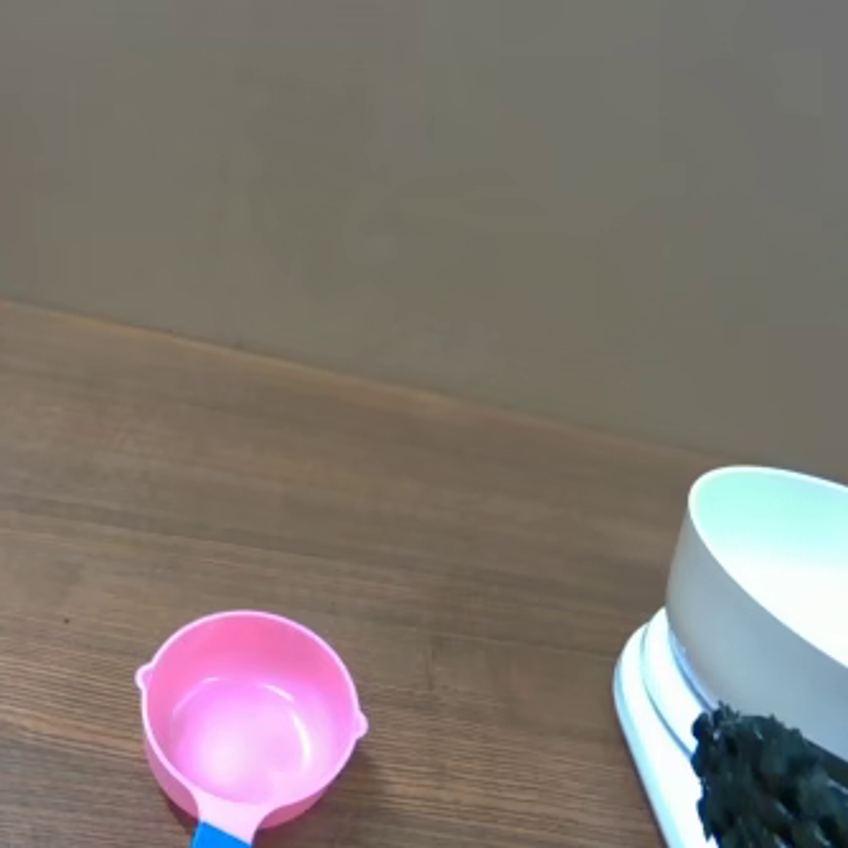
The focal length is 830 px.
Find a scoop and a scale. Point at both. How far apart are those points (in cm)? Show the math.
Scoop: pixel (252, 719), depth ≈ 30.6 cm
Scale: pixel (658, 689), depth ≈ 34.0 cm
Gap in the image plane ≈ 16.5 cm
Depth gap = 34.0 - 30.6 = 3.4 cm
Distance = √(gap in the image plane² + depth gap²) = √(16.5² + 3.4²) = 16.8 cm
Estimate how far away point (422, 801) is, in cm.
30.1
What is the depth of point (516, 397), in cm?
64.1
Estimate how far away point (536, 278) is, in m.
0.60
